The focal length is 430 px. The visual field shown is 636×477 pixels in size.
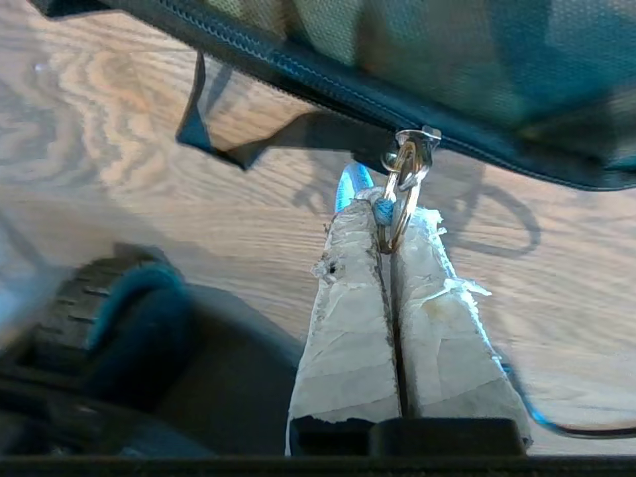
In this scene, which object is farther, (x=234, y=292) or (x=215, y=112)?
(x=234, y=292)

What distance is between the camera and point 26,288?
0.583 metres

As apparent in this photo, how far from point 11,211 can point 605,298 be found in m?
0.592

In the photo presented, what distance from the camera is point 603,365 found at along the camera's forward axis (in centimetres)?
37.3

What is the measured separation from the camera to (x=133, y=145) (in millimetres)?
378

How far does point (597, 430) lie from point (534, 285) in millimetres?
215

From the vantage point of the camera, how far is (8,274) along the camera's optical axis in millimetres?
572

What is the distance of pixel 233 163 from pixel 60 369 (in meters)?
0.214

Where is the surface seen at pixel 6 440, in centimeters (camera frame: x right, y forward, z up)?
(-19.7, 28.3, -12.8)

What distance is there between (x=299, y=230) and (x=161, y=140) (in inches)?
5.41

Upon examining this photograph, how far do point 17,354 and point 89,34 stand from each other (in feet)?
0.841

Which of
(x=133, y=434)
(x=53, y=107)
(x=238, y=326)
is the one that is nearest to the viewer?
(x=133, y=434)

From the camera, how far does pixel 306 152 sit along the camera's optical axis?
331mm

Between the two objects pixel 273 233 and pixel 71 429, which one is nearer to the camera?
pixel 71 429

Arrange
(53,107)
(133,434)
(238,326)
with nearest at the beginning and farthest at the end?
(133,434)
(53,107)
(238,326)

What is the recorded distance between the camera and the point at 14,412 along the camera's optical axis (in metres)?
0.310

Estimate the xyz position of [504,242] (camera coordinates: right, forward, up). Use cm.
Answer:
(14.7, 32.7, -0.4)

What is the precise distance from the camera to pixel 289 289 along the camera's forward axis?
1.425 ft

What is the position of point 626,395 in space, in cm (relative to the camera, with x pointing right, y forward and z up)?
(29.4, 38.6, -15.0)

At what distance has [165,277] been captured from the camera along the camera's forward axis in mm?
446

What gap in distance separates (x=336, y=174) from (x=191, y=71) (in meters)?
0.130

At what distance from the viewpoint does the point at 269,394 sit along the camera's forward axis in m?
0.408
